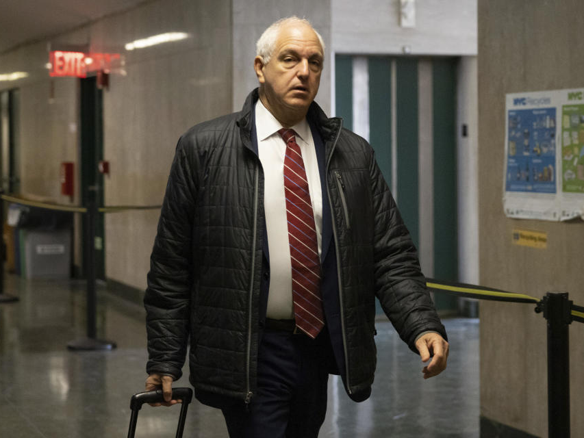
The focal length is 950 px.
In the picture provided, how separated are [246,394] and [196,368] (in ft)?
0.58

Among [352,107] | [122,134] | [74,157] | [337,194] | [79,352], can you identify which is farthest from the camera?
[74,157]

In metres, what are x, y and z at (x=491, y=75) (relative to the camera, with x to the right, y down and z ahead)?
(0.95, -0.68, 4.55)

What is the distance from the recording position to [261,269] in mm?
2458

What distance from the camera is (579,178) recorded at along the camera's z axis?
4067 millimetres

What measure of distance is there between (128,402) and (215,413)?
0.57 meters

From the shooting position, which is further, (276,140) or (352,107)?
(352,107)

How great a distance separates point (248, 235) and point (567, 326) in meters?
1.19

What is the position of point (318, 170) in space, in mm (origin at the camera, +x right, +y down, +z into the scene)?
(71, -134, 2605)

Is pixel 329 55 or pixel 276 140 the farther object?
pixel 329 55

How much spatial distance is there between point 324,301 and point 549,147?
2101 mm

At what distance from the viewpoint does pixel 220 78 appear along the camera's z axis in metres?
7.22

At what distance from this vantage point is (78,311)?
8856 millimetres

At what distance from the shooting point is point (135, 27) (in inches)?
359

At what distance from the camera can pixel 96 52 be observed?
1040 centimetres

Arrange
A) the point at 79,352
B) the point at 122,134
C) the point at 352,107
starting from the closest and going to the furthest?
1. the point at 79,352
2. the point at 352,107
3. the point at 122,134

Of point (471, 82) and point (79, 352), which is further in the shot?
point (471, 82)

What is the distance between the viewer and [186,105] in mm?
7935

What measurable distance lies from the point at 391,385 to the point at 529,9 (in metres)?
2.60

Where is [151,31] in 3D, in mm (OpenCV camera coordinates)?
(-1277, -1710, 8695)

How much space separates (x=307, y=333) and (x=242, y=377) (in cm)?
20

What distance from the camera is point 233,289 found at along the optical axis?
2.46m

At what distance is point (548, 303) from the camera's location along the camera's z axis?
10.0 ft
